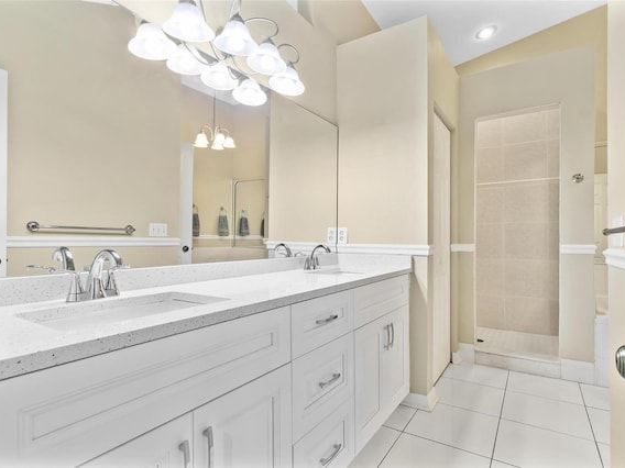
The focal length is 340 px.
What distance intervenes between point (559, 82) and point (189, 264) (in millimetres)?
3015

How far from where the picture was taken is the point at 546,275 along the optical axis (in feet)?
10.8

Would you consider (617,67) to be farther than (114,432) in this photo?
Yes

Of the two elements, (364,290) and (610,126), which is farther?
(364,290)

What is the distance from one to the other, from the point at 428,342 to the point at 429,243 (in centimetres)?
64

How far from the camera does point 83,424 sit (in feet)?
2.01

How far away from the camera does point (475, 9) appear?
8.62 ft

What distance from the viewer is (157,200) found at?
1.38 metres

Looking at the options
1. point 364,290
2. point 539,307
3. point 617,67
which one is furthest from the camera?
point 539,307

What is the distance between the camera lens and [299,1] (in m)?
2.24

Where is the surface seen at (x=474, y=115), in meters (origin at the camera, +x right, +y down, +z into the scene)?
(1.41, -1.03, 2.91)

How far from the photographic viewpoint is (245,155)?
6.11ft

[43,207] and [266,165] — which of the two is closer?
[43,207]

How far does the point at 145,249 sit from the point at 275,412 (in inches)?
30.8

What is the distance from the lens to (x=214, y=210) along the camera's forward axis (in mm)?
1658

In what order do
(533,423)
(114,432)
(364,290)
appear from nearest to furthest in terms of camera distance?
1. (114,432)
2. (364,290)
3. (533,423)

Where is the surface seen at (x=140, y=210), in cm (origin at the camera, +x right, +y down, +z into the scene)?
(-65, -9, 131)

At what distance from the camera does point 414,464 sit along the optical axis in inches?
62.2

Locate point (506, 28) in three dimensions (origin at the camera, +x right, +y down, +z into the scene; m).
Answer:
(1.69, -1.80, 2.90)

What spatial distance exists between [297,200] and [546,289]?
2.76 metres

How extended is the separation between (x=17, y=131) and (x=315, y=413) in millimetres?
1290

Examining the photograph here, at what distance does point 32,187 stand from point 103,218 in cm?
21

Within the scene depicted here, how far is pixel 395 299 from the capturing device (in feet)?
6.32
